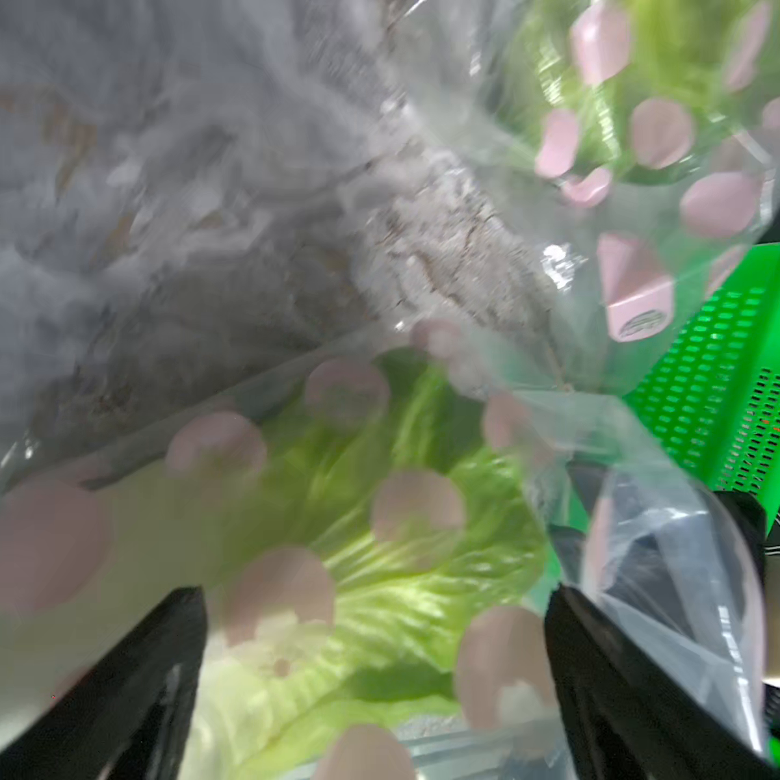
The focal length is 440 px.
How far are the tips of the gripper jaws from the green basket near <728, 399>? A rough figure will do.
29 centimetres
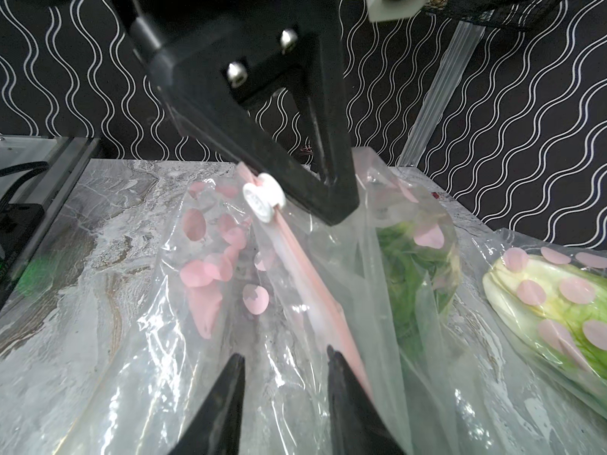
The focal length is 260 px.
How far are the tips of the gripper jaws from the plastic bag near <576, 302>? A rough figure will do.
34 centimetres
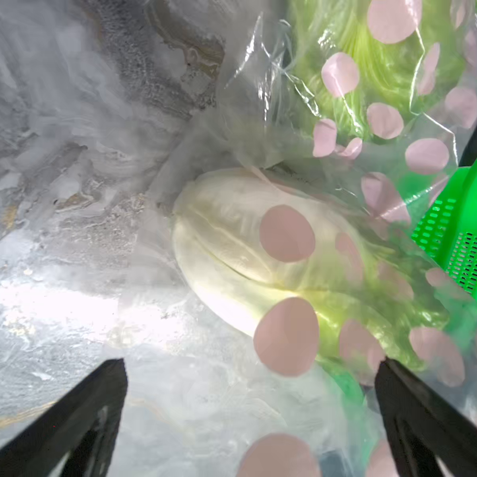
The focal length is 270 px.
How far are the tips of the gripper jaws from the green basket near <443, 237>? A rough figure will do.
29 centimetres
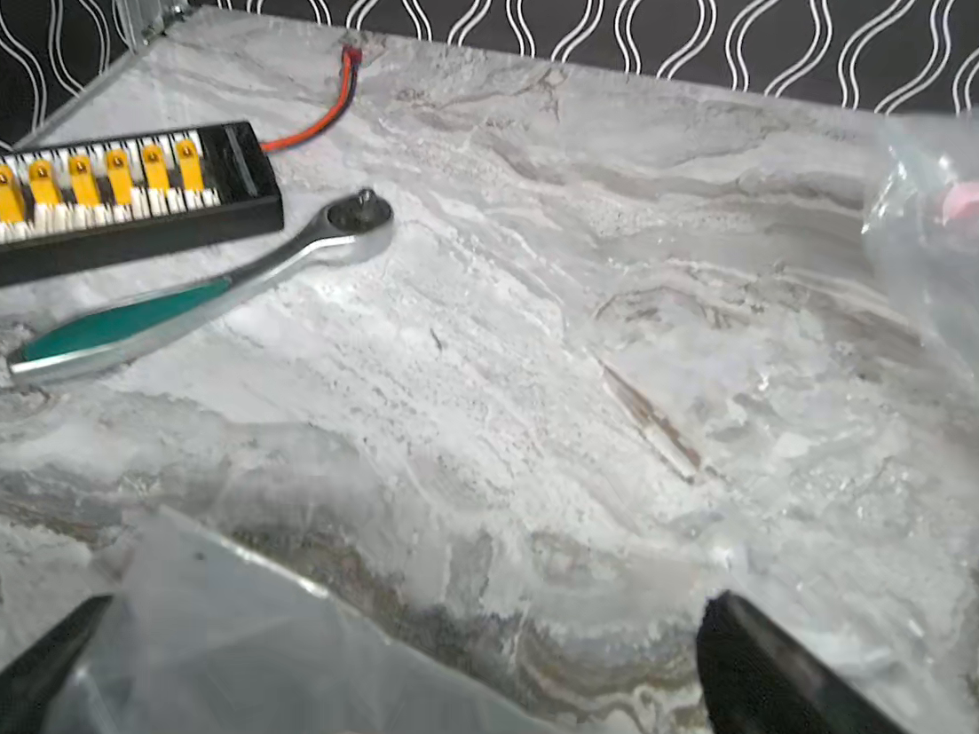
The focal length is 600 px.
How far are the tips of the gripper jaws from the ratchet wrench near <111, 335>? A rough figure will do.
15 centimetres
